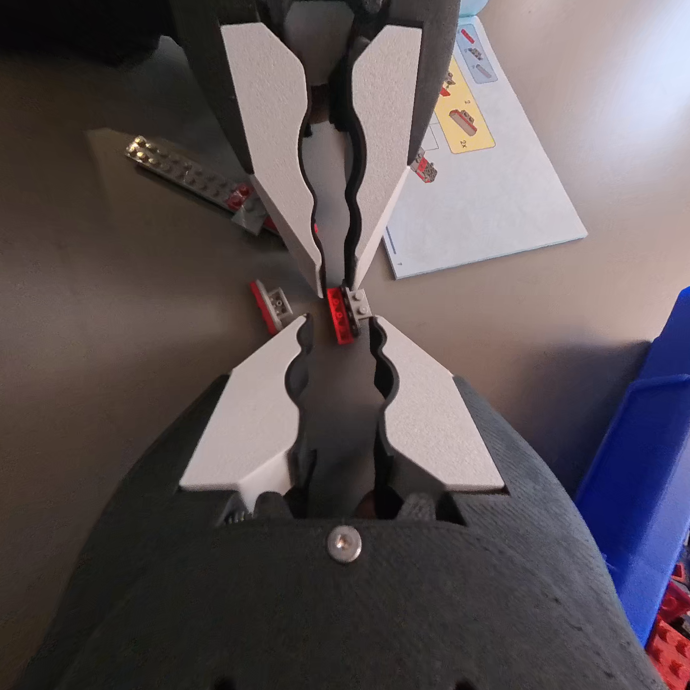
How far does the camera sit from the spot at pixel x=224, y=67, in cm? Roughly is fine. 10
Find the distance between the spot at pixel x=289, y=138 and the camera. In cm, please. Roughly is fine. 11
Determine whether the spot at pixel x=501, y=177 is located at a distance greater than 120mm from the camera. Yes.
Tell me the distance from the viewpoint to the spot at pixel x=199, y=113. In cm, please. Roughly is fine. 19
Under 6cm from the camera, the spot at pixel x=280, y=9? No.
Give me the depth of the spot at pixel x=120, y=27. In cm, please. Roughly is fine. 18
